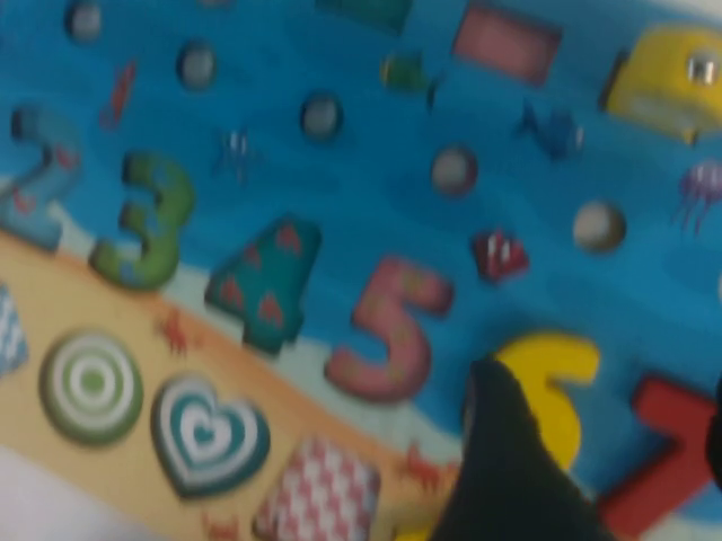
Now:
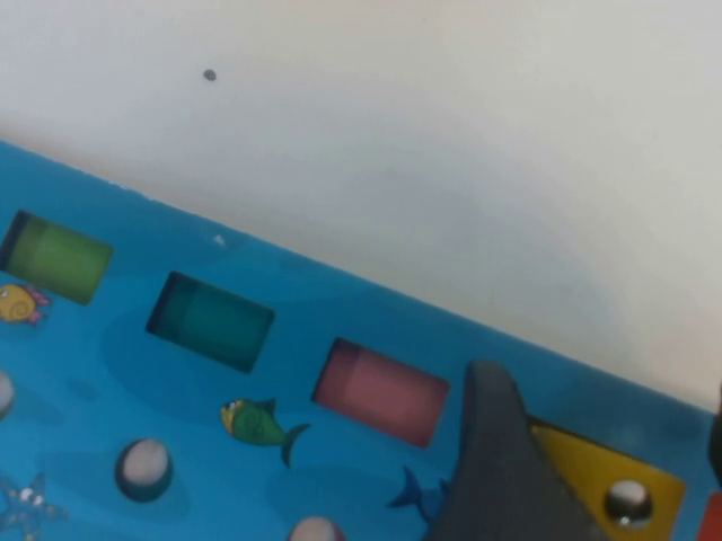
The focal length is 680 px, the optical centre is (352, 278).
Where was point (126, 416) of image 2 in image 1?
[303, 78]
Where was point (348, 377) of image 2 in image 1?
[479, 33]
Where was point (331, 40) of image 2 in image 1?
out of view
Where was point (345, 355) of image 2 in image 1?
[477, 15]
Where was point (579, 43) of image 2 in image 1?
out of view
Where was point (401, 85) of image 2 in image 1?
out of view
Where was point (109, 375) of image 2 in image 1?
[287, 47]
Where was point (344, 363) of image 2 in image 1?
[476, 23]
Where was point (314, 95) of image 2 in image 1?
out of view
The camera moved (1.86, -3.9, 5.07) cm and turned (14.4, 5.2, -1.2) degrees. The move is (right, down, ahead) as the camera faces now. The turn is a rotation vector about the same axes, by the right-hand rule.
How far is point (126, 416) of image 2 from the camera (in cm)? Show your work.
Same point in image 1: (303, 78)
Lens distortion: small
With the camera's turn undone = (303, 78) rotated by (-14.4, -5.2, 1.2) degrees = (246, 252)
Shift in y = 252 - 416 = -164 px
Pixels from centre = 252 - 278 = -26 px
Depth = (focal length * move down - pixels from centre * move ahead) / shift = (680 * (-3.9) - (-26) * 5.07) / (-164) = (-2652 - (-131.82)) / (-164) = -2520.18 / (-164) = 15.4 cm
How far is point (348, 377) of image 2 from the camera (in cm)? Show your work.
Same point in image 1: (479, 33)
Lens distortion: small
With the camera's turn undone = (479, 33) rotated by (-14.4, -5.2, 1.2) degrees = (414, 217)
Shift in y = 217 - 377 = -160 px
Pixels from centre = 217 - 278 = -61 px
Depth = (focal length * move down - pixels from centre * move ahead) / shift = (680 * (-3.9) - (-61) * 5.07) / (-160) = (-2652 - (-309.27)) / (-160) = -2342.73 / (-160) = 14.6 cm
